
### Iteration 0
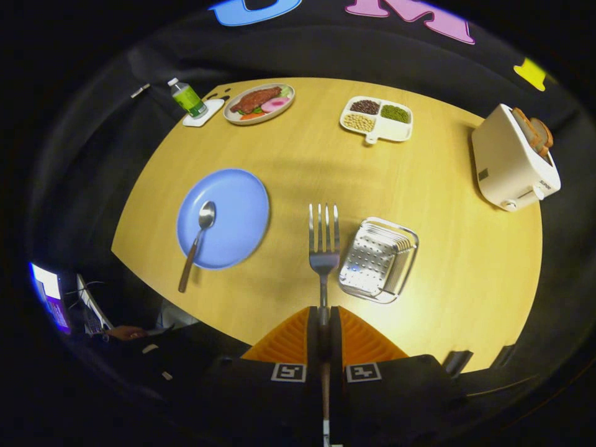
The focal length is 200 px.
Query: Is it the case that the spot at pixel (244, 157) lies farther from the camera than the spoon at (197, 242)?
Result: Yes.
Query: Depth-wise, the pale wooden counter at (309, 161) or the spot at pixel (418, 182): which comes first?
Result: spot at pixel (418, 182)
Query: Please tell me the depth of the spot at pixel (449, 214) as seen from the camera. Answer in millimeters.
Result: 280
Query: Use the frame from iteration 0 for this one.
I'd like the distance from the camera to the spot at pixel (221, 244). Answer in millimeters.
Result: 356

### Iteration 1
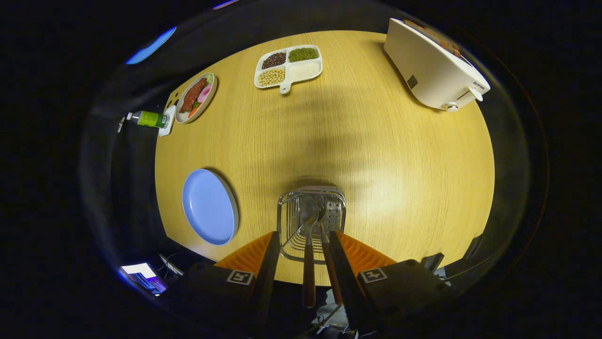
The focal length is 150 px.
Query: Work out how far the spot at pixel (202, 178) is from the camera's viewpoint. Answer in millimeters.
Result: 320
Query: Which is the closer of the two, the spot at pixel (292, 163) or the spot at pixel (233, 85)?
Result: spot at pixel (292, 163)
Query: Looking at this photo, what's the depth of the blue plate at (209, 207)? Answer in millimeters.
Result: 320
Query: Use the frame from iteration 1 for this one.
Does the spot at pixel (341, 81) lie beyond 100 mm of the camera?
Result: Yes.
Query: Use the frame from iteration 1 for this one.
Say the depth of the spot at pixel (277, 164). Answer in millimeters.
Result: 269
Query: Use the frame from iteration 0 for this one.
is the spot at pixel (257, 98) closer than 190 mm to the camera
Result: No.
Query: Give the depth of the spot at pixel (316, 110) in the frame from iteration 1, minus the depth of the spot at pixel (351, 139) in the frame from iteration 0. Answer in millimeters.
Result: -128
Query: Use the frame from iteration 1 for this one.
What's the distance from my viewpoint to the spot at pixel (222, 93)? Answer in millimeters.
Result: 326
